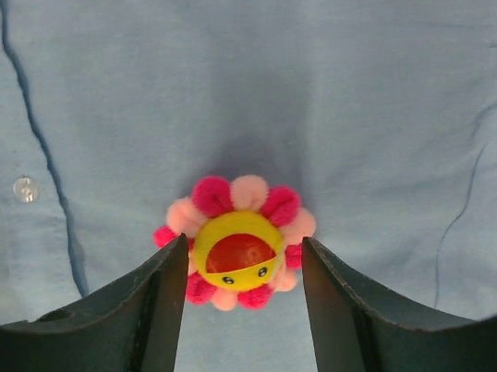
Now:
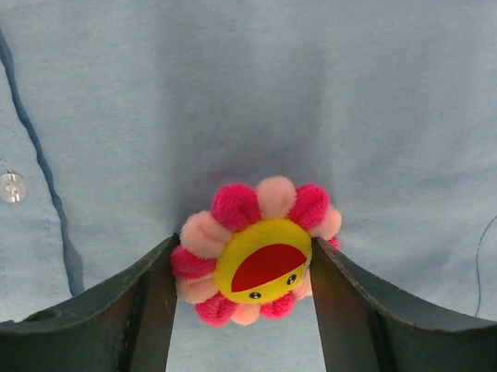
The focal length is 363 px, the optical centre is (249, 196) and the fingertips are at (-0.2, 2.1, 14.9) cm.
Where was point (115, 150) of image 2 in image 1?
[112, 159]
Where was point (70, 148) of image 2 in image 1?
[75, 156]
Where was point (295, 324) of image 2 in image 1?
[271, 315]
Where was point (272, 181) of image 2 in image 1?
[247, 178]
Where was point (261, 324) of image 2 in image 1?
[240, 312]
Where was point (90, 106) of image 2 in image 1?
[91, 122]
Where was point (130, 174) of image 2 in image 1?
[124, 179]
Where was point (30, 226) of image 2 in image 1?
[41, 222]
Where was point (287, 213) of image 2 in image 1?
[259, 208]
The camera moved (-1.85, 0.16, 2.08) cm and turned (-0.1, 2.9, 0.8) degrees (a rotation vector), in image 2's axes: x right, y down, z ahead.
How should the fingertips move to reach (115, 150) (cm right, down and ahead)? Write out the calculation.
In image 1: (112, 159)
Lens distortion: small
Without the rotation = (112, 159) rotated by (0.1, -2.9, -0.8) degrees = (90, 160)
Disparity in x = 90 - 115 = -25 px
Pixels from centre = 90 - 249 = -159 px
Depth = (focal length * move right - pixels from centre * move ahead) / disparity = (363 * (-1.85) - (-159) * 2.08) / (-25) = (-671.55 - (-330.72)) / (-25) = -340.83 / (-25) = 13.6 cm
Right of the camera = (x - centre x) * depth / focal length = (115 - 249) * 13.6 / 363 = -5.0 cm
Down from the camera = (y - centre y) * depth / focal length = (150 - 196) * 13.6 / 363 = -1.7 cm
From the fingertips = (right, down, depth) - fingertips = (-5.0, -1.7, 13.6) - (-0.2, 2.1, 14.9) = (-4.8, -3.8, -1.3) cm
Between the fingers? no
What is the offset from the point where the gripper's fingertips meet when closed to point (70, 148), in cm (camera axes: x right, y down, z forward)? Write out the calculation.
In image 1: (75, 156)
Lens distortion: small
Without the rotation = (75, 156) rotated by (0.1, -2.9, -0.8) degrees = (51, 157)
Disparity in x = 51 - 70 = -19 px
Pixels from centre = 51 - 249 = -198 px
Depth = (focal length * move right - pixels from centre * move ahead) / disparity = (363 * (-1.85) - (-198) * 2.08) / (-19) = (-671.55 - (-411.84)) / (-19) = -259.71 / (-19) = 13.7 cm
Right of the camera = (x - centre x) * depth / focal length = (70 - 249) * 13.7 / 363 = -6.8 cm
Down from the camera = (y - centre y) * depth / focal length = (148 - 196) * 13.7 / 363 = -1.8 cm
From the fingertips = (right, down, depth) - fingertips = (-6.8, -1.8, 13.7) - (-0.2, 2.1, 14.9) = (-6.6, -3.9, -1.2) cm
Between the fingers? no
